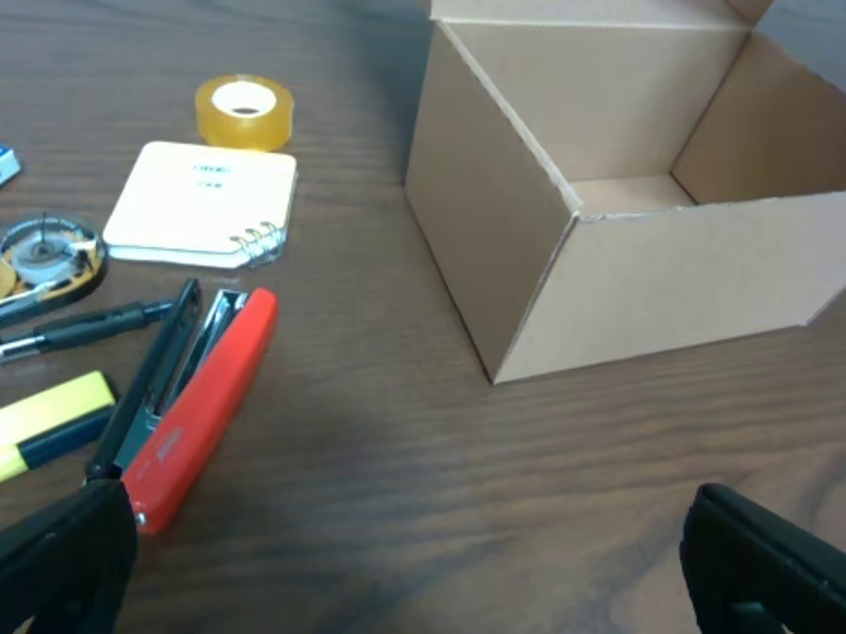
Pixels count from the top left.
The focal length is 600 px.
**Question:** Roughly where is the notebook relative to the camera, in centimeters? Use x right, y down, z forward for the axes and give x, y, z.
**Answer:** (-9.7, -4.4, 28.8)

